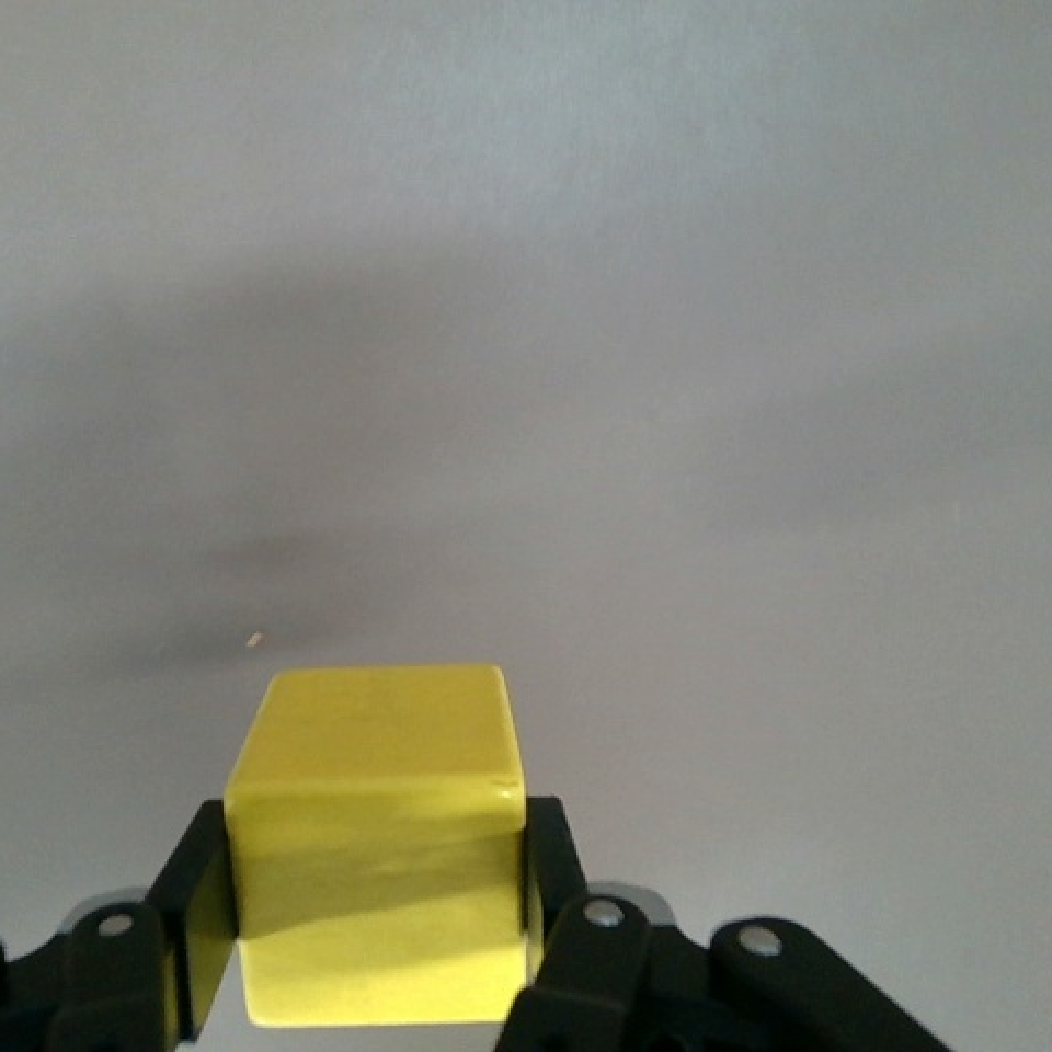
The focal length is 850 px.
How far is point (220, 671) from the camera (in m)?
0.39
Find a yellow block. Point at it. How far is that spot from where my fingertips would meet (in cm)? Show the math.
Where the fingertips would meet: at (381, 838), depth: about 16.4 cm
Yellow block: at (380, 844), depth: about 13.6 cm
Ahead = object depth - fingertip depth = 13.6 - 16.4 = -2.8 cm
Right of the fingertips: about 0.2 cm
Down from the fingertips: about -0.9 cm
Distance = sqrt(ahead^2 + right^2 + down^2) = sqrt((-2.8)^2 + 0.2^2 + (-0.9)^2) = 2.9 cm
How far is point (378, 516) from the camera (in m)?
0.36
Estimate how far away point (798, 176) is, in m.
0.32
